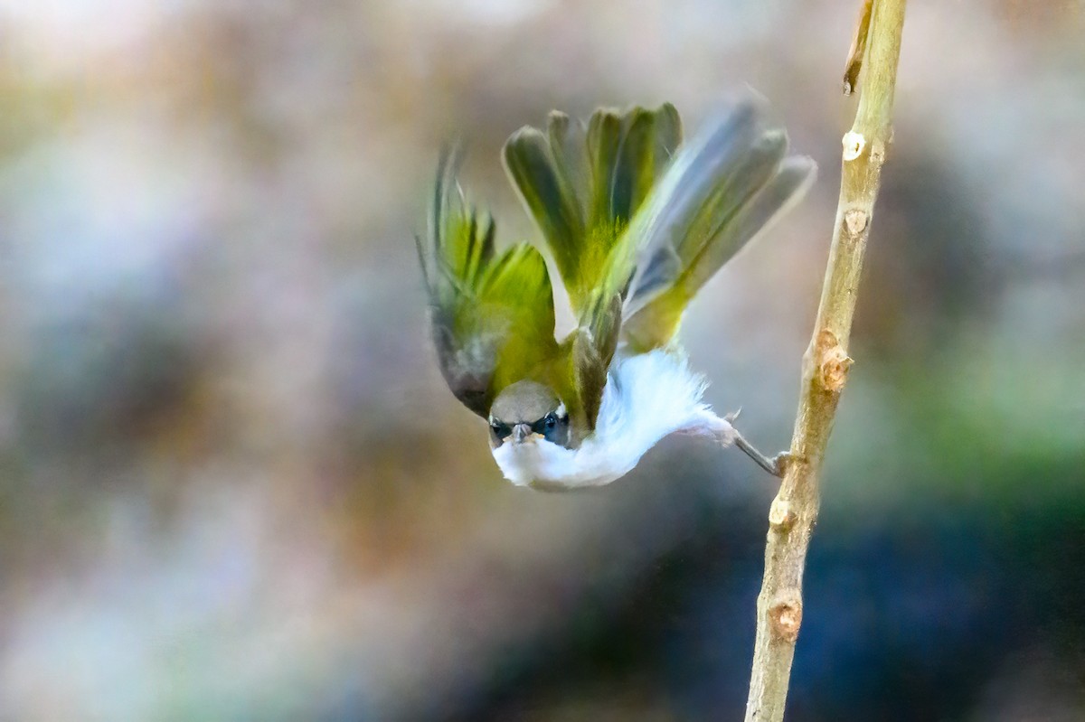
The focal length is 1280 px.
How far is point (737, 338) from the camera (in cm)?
27.1
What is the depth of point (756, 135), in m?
0.249
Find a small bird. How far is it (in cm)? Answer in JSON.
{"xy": [608, 276], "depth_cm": 22.8}
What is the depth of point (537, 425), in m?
0.235
